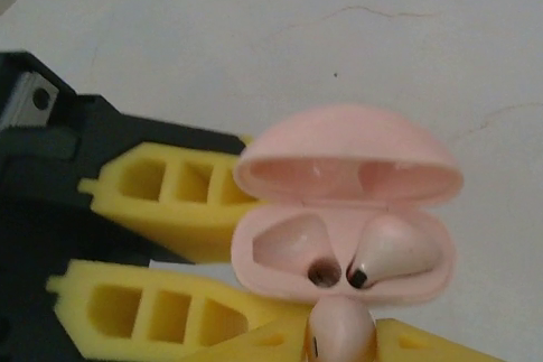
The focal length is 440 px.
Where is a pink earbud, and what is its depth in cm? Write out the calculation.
Position in the image: (395, 249)
Edges: (354, 256), (429, 236)
Apparent size = sqrt((429 - 354)^2 + (256 - 236)^2) = 78 px
Real size: about 1.6 cm
Depth = focal length * real size / apparent size = 440 * 1.6 / 78 = 9.0 cm
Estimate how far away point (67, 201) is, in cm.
9.9
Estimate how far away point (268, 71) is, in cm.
35.1
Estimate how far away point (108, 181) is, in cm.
10.2
